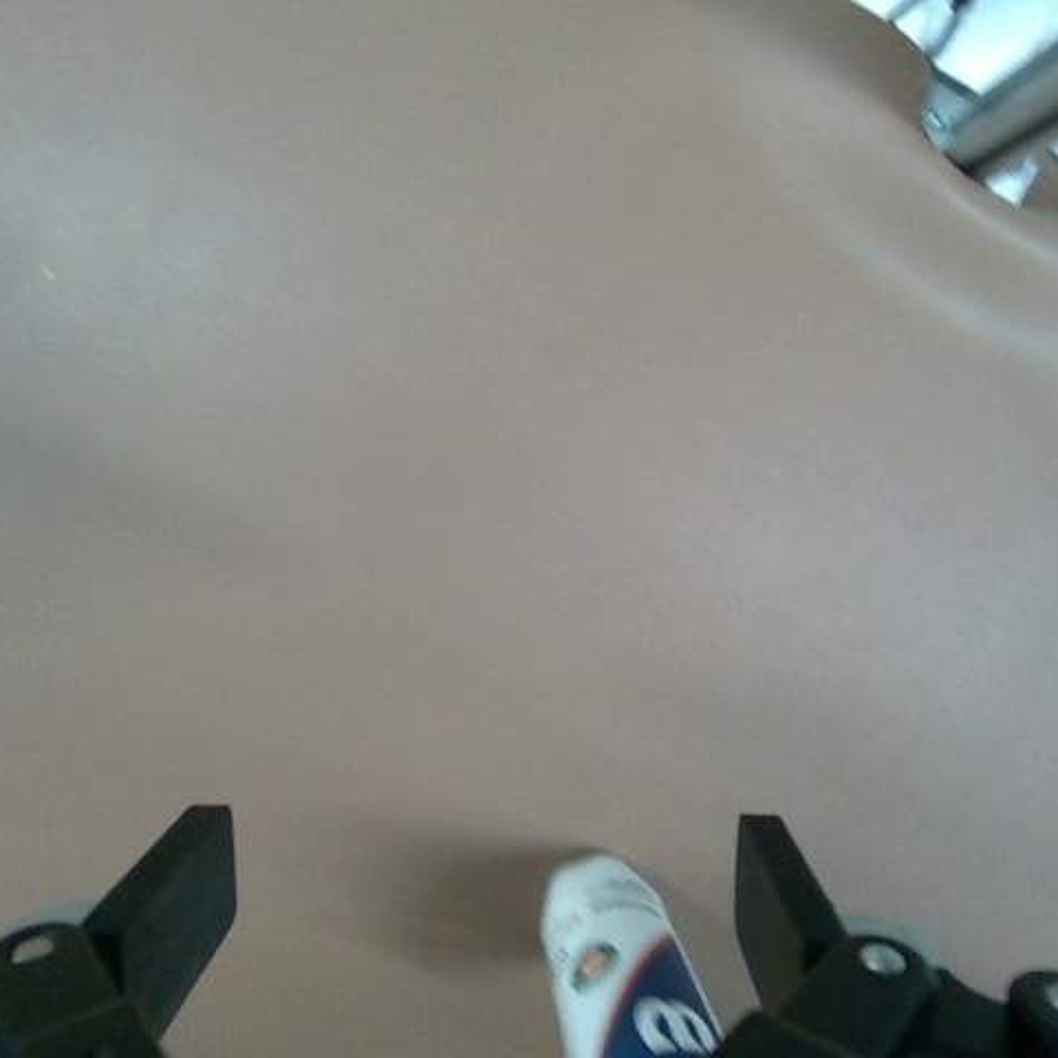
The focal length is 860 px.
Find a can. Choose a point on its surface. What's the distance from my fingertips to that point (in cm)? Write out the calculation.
Where the fingertips would meet: pixel (486, 861), depth ≈ 16.4 cm
Can: pixel (627, 964), depth ≈ 41.3 cm
Ahead = object depth - fingertip depth = 41.3 - 16.4 = 24.9 cm
Right of the fingertips ≈ 5.2 cm
Down from the fingertips ≈ 14.5 cm
Total distance = √(ahead² + right² + down²) = √(24.9² + 5.2² + 14.5²) = 29.3 cm
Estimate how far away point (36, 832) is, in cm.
50.6
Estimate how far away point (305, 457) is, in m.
0.502
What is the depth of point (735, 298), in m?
0.514
